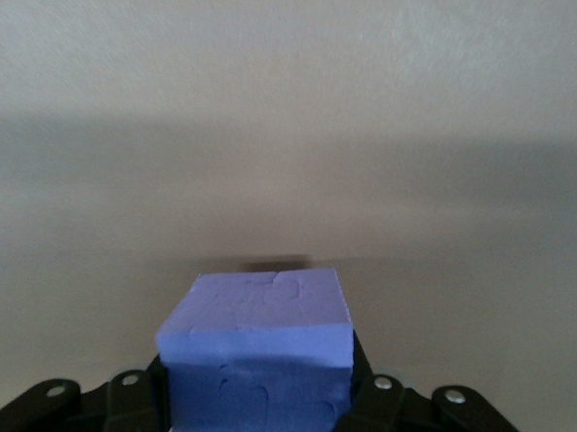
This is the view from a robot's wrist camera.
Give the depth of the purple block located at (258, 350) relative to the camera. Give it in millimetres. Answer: 115 mm
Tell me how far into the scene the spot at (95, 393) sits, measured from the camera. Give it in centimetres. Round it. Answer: 11 cm
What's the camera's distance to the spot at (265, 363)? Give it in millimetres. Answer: 116 mm
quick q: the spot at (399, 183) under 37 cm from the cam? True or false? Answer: true
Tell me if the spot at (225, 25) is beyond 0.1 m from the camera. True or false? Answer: true
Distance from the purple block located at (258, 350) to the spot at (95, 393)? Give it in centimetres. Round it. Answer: 5 cm
